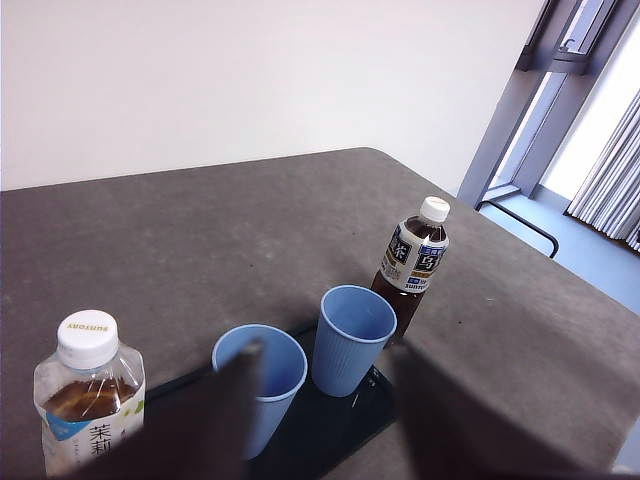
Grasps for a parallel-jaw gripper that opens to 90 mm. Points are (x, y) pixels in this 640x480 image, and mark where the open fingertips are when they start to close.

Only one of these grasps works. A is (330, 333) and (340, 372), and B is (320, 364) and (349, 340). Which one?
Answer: B

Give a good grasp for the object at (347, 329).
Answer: [[310, 320], [386, 355]]

